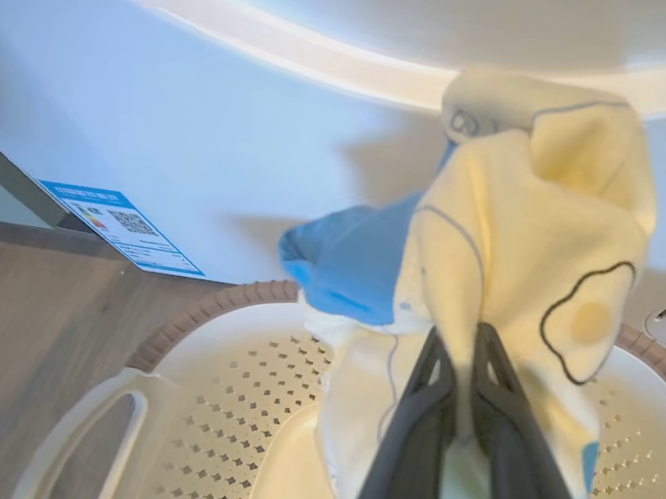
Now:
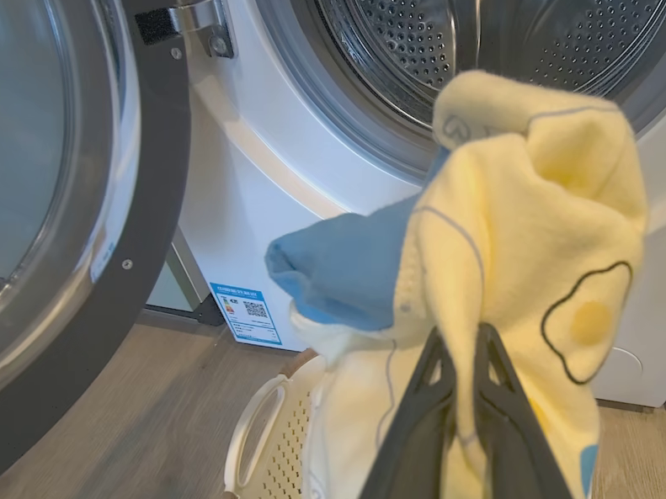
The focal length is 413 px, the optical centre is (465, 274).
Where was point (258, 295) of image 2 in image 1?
[122, 200]
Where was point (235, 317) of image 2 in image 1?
[114, 236]
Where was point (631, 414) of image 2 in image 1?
out of view
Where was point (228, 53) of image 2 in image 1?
out of view
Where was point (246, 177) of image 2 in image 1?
out of view
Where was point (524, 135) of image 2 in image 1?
moved
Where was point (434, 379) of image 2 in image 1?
on the gripper
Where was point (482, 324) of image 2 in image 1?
moved
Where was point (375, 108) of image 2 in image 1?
out of view
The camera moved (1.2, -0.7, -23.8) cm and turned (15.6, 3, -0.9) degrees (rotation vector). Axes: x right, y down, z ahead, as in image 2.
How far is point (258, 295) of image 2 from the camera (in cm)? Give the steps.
In image 1: (122, 200)
Lens distortion: too large to triangulate
Estimated depth ≈ 48.9 cm
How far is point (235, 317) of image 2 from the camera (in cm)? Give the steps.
In image 1: (114, 236)
Lens distortion: too large to triangulate
Estimated depth ≈ 52.9 cm
